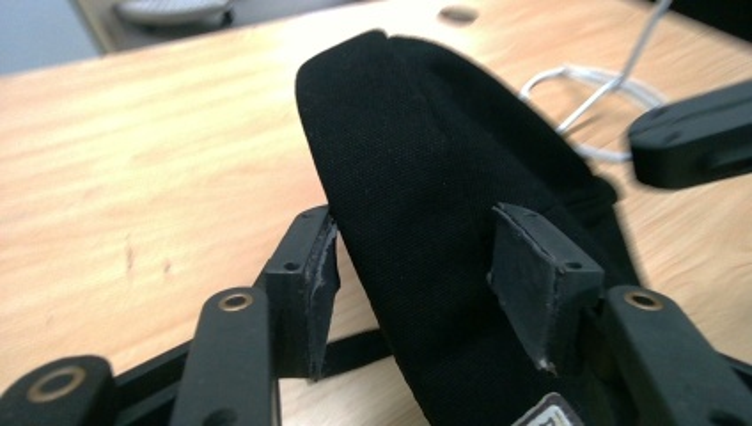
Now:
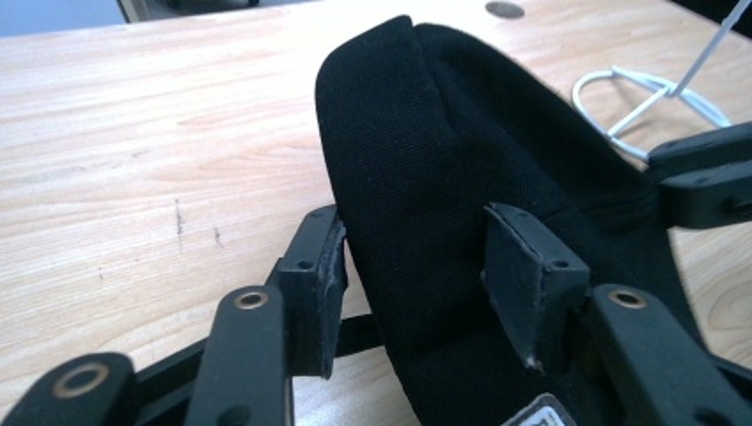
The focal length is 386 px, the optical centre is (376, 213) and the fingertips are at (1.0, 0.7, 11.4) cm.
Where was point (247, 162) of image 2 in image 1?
[197, 192]
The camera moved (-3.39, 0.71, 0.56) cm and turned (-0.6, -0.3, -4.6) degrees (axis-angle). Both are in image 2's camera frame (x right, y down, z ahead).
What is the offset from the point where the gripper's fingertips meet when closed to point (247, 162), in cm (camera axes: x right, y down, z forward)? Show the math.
Same point in image 1: (197, 192)
Lens distortion: small
With the camera's turn undone = (197, 192) rotated by (0.6, 0.3, 4.6) degrees = (202, 174)
Parallax in x = 202 - 247 = -45 px
Pixels from centre = 202 - 376 = -174 px
Depth = (focal length * move right - pixels from centre * move ahead) / parallax = (386 * (-3.39) - (-174) * 0.56) / (-45) = (-1308.54 - (-97.44)) / (-45) = -1211.1 / (-45) = 26.9 cm
Right of the camera = (x - centre x) * depth / focal length = (247 - 376) * 26.9 / 386 = -9.0 cm
Down from the camera = (y - centre y) * depth / focal length = (162 - 213) * 26.9 / 386 = -3.6 cm
From the fingertips = (right, down, depth) - fingertips = (-9.0, -3.6, 26.9) - (1.0, 0.7, 11.4) = (-10.0, -4.3, 15.5) cm
Between the fingers? no
